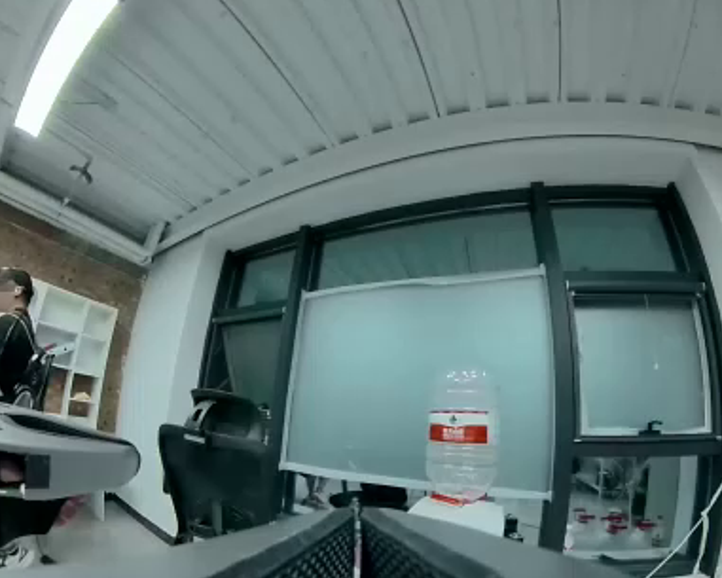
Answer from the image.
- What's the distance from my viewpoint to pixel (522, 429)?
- roughly 1.18 metres
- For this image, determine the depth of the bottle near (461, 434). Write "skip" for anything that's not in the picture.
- roughly 0.74 metres
